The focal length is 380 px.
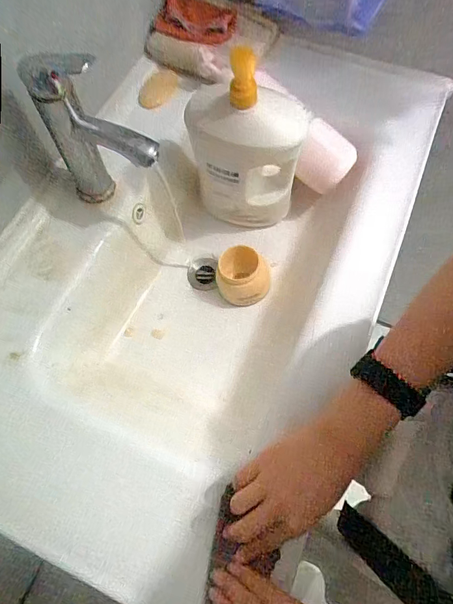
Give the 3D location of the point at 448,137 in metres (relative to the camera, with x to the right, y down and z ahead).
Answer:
(0.383, -0.284, 0.663)

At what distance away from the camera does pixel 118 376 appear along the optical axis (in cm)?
52.0

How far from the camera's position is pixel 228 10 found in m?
0.574

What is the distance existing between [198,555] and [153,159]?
15.93 inches

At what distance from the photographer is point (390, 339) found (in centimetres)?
34.9

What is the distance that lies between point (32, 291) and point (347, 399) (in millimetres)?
405

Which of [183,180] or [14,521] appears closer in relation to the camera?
[14,521]

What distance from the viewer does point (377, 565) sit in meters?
0.337

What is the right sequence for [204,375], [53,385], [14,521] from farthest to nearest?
[204,375], [53,385], [14,521]

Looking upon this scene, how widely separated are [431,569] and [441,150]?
2.175ft

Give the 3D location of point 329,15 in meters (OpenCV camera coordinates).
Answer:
(0.155, -0.430, 0.578)

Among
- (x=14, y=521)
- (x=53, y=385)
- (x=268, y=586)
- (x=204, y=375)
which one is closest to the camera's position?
(x=268, y=586)

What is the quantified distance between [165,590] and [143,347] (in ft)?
0.973

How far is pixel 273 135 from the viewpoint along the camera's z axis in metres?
0.458

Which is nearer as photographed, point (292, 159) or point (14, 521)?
point (14, 521)

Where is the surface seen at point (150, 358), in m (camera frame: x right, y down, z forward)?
(-0.111, 0.081, 0.556)

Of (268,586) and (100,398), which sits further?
(100,398)

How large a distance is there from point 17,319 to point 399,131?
0.605m

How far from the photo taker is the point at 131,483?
1.296 feet

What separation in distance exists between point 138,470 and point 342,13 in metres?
0.671

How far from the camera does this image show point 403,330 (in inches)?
13.54

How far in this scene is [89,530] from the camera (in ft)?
1.229

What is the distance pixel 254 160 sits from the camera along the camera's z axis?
47.9 cm
